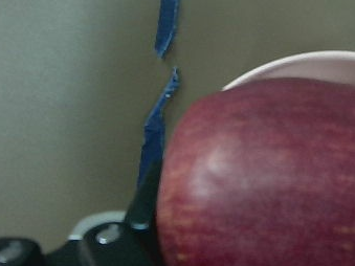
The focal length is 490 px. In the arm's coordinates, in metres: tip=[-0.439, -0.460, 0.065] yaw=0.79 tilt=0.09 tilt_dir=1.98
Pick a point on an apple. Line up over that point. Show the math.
Apple: at (299, 194)
Going straight down, the gripper lands at: (284, 183)
Gap right in the image ≈ 0.000 m
Gap up in the image ≈ 0.014 m (measured in the arm's xy plane; from this camera angle, the point appears below the landing spot)
Image right, in the arm's axes = (cos(yaw), sin(yaw)) = (cos(0.79), sin(0.79)) = (0.704, 0.710)
Image up, in the arm's axes = (-sin(yaw), cos(yaw)) = (-0.710, 0.704)
Move = gap right × image right + gap up × image up = 0.000 × (0.704, 0.710) + 0.014 × (-0.710, 0.704) = (-0.010, 0.010) m
Goal = tip + move = (-0.439, -0.460) + (-0.010, 0.010) = (-0.449, -0.450) m
Length of the move = √((-0.010)² + 0.010²) = 0.014 m
Lined up before the move (within 0.02 m)? 0.014 < 0.02, so yes
